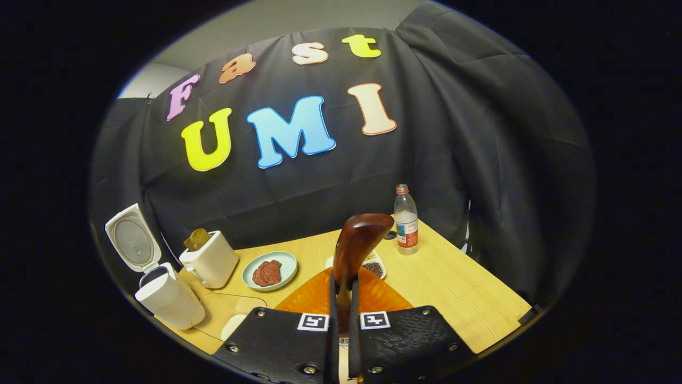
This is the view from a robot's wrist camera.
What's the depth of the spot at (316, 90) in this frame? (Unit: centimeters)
Roughly 64.0 cm from the viewpoint.

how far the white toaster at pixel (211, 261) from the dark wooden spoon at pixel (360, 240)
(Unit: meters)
approx 0.596 m

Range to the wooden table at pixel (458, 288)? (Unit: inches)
About 10.0 in from the camera.

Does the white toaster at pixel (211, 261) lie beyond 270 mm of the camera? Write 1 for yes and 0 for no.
1

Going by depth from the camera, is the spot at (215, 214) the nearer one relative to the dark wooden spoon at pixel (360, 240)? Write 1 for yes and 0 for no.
0

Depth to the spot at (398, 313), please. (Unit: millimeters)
About 62 mm.

